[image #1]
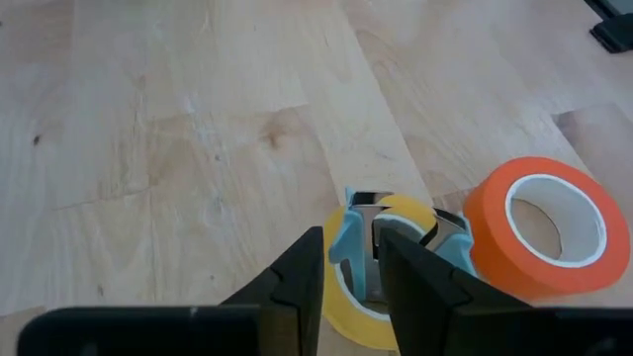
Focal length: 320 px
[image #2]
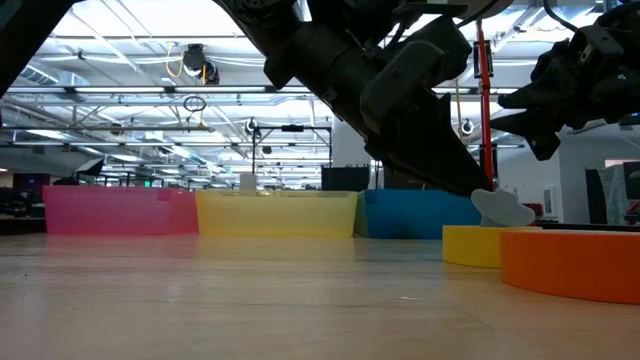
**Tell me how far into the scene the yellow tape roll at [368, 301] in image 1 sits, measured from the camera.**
4.9 inches

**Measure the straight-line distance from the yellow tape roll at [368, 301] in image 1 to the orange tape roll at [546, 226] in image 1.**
4.1 inches

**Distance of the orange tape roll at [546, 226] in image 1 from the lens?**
6.3 inches

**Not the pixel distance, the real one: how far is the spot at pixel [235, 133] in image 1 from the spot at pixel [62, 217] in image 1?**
3.7 inches

